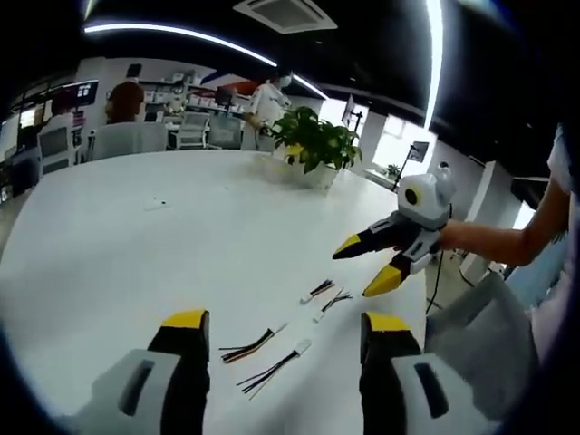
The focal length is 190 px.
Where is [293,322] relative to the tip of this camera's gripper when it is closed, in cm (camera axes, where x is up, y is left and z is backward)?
(-7.4, -0.9, -10.0)

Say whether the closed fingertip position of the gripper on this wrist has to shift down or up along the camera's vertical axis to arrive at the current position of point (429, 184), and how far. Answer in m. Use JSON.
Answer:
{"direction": "up", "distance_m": 0.101}

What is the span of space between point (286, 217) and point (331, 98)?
19.669 feet

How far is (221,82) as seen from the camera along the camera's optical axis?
13.745 feet

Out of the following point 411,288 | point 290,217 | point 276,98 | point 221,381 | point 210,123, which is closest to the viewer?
point 221,381

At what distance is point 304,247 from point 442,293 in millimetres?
2391

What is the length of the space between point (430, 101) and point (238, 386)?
4.172 m

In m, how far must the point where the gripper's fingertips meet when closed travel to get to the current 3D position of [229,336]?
0.113

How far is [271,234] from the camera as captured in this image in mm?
397

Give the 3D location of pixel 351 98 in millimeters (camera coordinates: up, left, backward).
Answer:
(1407, -700, -1709)

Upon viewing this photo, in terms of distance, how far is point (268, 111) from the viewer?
4.462ft

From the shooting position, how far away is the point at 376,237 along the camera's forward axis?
0.808 feet

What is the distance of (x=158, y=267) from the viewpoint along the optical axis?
227 millimetres

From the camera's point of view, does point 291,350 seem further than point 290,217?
No

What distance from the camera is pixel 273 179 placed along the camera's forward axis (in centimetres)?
75.2

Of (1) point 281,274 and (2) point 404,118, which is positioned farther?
(2) point 404,118

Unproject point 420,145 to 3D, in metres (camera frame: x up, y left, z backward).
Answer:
(1.184, -1.976, -2.167)

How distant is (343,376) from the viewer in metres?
0.164

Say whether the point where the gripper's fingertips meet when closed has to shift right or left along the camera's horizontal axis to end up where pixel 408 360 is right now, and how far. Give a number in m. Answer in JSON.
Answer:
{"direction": "right", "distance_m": 0.052}

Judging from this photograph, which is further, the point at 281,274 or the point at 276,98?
the point at 276,98

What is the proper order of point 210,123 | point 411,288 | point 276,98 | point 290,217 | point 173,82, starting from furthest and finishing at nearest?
point 173,82, point 210,123, point 276,98, point 290,217, point 411,288

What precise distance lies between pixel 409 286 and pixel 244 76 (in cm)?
623.6

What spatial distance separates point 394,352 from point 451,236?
25.5 centimetres

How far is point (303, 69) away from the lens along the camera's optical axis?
3943 mm

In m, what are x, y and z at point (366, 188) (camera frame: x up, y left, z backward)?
(0.262, -0.556, -1.266)

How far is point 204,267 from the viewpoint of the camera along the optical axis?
0.856 feet

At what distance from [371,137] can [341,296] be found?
18.442 feet
